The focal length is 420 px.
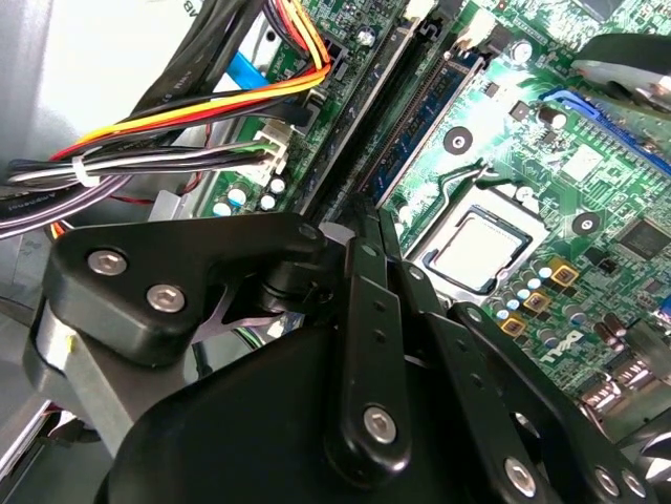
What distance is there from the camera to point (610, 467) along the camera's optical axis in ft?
0.271

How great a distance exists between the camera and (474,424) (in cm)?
7.4

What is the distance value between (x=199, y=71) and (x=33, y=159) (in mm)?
136

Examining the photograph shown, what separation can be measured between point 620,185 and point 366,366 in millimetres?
167

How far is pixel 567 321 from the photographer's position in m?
0.219

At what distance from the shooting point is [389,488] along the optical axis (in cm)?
6.3

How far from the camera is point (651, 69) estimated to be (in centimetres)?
10.1

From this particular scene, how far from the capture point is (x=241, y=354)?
0.242m

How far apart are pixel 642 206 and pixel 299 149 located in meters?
0.156

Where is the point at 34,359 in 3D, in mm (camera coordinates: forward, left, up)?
(81, 59, -22)

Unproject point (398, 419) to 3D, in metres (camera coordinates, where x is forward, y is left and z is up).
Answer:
(0.068, -0.011, -0.028)

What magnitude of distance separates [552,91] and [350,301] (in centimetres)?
12.3

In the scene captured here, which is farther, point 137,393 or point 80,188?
point 80,188

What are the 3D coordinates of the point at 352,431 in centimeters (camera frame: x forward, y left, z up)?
(6.2, -0.3, -2.7)

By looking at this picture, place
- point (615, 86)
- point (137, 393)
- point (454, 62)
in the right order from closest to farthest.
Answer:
point (137, 393)
point (615, 86)
point (454, 62)

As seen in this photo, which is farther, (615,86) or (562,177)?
(562,177)

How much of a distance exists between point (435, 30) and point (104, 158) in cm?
11.2

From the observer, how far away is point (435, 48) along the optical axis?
15.0 centimetres

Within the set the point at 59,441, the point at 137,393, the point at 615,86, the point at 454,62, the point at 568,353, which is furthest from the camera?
the point at 568,353

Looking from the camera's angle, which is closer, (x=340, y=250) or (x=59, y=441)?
(x=340, y=250)

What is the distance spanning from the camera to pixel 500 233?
18.8 cm

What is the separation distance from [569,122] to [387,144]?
0.246 ft

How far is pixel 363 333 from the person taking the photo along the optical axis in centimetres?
8.4
